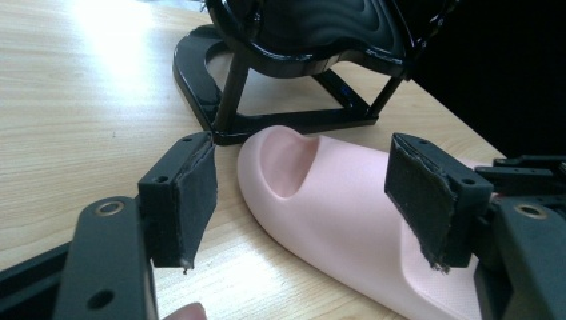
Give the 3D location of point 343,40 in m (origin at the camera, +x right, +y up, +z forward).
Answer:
(0.060, 0.120, 0.288)

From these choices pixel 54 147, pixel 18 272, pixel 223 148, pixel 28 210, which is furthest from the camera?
pixel 223 148

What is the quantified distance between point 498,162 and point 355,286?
6.45 inches

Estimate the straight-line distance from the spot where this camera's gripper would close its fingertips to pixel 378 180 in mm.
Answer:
123

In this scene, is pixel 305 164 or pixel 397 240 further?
pixel 305 164

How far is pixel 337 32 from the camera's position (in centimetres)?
29.0

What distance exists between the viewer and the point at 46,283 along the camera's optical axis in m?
0.063

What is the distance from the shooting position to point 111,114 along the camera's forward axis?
0.262 meters

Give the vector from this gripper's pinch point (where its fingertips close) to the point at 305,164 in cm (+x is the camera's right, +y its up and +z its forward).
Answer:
(1.4, -0.8, 13.8)

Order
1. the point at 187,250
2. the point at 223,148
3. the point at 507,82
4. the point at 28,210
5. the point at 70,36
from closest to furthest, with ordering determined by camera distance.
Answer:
the point at 187,250
the point at 28,210
the point at 223,148
the point at 70,36
the point at 507,82

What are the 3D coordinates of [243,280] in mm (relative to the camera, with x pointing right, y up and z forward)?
(-27, -83, 200)

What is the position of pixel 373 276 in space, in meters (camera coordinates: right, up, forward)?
(0.066, -0.085, 0.211)

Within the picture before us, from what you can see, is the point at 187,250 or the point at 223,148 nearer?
the point at 187,250

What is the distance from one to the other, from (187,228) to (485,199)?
8.0 centimetres

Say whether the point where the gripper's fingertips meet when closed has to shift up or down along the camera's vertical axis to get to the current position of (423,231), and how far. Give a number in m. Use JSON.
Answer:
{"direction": "down", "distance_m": 0.027}

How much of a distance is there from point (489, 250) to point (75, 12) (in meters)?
0.460

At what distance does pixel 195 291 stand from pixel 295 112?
234 mm

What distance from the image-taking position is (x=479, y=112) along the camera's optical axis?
842 mm

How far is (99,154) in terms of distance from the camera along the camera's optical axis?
0.229 metres

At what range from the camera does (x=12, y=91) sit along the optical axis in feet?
0.791

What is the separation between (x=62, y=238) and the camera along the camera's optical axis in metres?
0.178

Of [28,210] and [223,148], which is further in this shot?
[223,148]

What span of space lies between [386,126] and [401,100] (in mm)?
137

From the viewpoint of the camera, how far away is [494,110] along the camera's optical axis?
2.673ft

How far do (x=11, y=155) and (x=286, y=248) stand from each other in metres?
0.209

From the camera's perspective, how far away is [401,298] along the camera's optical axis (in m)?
0.213

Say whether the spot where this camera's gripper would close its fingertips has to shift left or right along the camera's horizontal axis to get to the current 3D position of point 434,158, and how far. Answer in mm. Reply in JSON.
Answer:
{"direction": "right", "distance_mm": 43}
